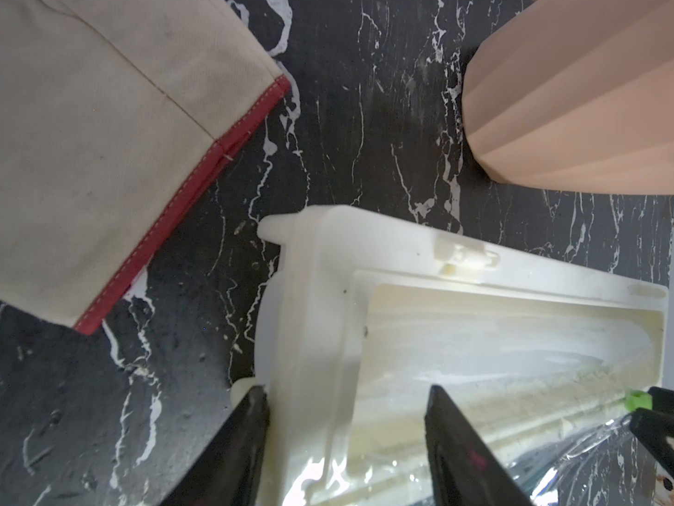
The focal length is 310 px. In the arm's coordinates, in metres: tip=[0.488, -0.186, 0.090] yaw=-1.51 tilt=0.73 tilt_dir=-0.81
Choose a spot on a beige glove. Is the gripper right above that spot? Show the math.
Beige glove: pixel (59, 125)
Where the gripper would land: (349, 403)
Error right in the image ≈ -0.075 m
Error up in the image ≈ 0.085 m
Image right, in the arm's axes = (cos(yaw), sin(yaw)) = (cos(-1.51), sin(-1.51)) = (0.061, -0.998)
Image up, in the arm's axes = (-sin(yaw), cos(yaw)) = (0.998, 0.061)
Move = error right × image right + error up × image up = -0.075 × (0.061, -0.998) + 0.085 × (0.998, 0.061) = (0.080, 0.080) m
New position = tip + move = (0.488, -0.186) + (0.080, 0.080) = (0.568, -0.106) m
Length of the move = √(0.080² + 0.080²) = 0.113 m
Lined up (within 0.02 m)? 0.113 ≥ 0.02, so no
